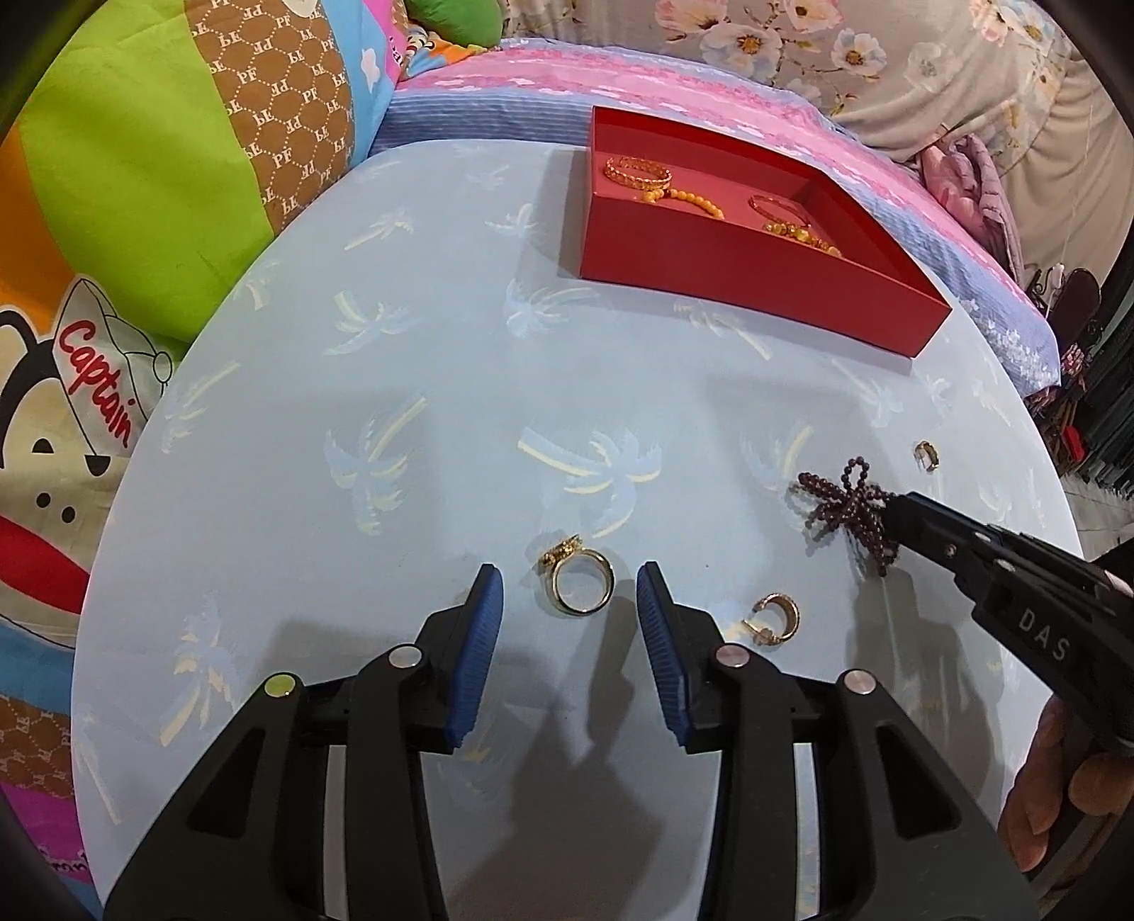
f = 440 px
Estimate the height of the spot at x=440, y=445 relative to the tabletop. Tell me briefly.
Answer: It's 0.0 cm up.
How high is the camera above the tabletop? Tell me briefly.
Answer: It's 12.8 cm up.
